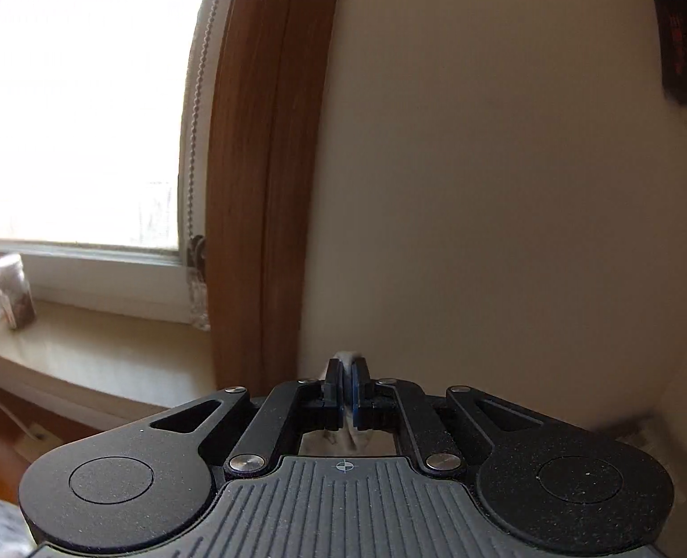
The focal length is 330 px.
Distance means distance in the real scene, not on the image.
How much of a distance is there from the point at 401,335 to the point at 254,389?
13.2 cm

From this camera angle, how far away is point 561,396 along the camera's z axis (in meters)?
0.32

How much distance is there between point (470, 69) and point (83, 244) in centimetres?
46.7

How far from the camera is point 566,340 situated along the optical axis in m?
0.29

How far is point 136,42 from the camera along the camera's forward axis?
263mm

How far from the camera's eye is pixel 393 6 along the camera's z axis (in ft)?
0.58

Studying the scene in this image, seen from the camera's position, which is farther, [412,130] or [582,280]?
[582,280]

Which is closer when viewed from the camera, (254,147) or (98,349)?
(254,147)

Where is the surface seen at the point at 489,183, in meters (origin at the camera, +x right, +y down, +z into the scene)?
(0.110, -0.073, 0.228)

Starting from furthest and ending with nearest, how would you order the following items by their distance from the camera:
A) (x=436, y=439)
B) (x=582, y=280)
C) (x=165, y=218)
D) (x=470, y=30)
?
(x=165, y=218) > (x=582, y=280) > (x=470, y=30) > (x=436, y=439)

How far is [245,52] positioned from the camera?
0.567 feet

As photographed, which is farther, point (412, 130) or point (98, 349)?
point (98, 349)

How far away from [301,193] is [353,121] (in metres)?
0.06

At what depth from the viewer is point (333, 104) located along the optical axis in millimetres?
201

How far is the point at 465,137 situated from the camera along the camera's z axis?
0.706ft

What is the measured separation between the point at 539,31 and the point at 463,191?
166mm

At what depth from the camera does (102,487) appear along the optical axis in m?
0.04

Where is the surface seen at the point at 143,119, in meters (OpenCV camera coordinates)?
(-0.234, -0.188, 0.305)

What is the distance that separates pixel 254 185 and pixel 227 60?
9.1cm

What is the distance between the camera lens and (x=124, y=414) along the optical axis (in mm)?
235

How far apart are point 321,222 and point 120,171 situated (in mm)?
286

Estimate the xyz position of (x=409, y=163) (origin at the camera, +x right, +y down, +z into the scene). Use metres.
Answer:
(0.046, -0.081, 0.220)

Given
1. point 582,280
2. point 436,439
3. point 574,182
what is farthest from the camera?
point 582,280
